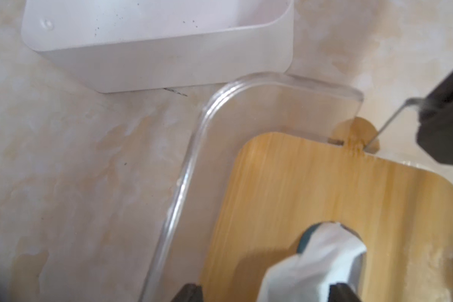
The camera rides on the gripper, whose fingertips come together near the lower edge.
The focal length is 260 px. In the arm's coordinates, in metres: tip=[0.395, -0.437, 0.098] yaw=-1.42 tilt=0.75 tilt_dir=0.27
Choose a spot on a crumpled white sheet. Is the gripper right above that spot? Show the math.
Crumpled white sheet: at (304, 276)
Going straight down, the gripper lands at: (265, 293)
Error right in the image ≈ 0.016 m
Error up in the image ≈ 0.007 m
Image right, in the arm's axes = (cos(yaw), sin(yaw)) = (cos(-1.42), sin(-1.42)) = (0.150, -0.989)
Image up, in the arm's axes = (-sin(yaw), cos(yaw)) = (0.989, 0.150)
Move = error right · image right + error up · image up = 0.016 · (0.150, -0.989) + 0.007 · (0.989, 0.150) = (0.009, -0.015) m
Target = tip + move = (0.395, -0.437) + (0.009, -0.015) = (0.404, -0.452) m
Distance to move = √(0.009² + (-0.015)²) = 0.017 m
Lined up (within 0.02 m)? 0.017 < 0.02, so yes
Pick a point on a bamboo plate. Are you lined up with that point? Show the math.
Bamboo plate: at (386, 213)
Going straight down, the gripper lands at: (265, 293)
Error right in the image ≈ 0.054 m
Error up in the image ≈ 0.030 m
Image right, in the arm's axes = (cos(yaw), sin(yaw)) = (cos(-1.42), sin(-1.42)) = (0.150, -0.989)
Image up, in the arm's axes = (-sin(yaw), cos(yaw)) = (0.989, 0.150)
Move = error right · image right + error up · image up = 0.054 · (0.150, -0.989) + 0.030 · (0.989, 0.150) = (0.038, -0.049) m
Target = tip + move = (0.395, -0.437) + (0.038, -0.049) = (0.433, -0.486) m
Distance to move = √(0.038² + (-0.049)²) = 0.062 m
Lined up (within 0.02 m)? 0.062 ≥ 0.02, so no
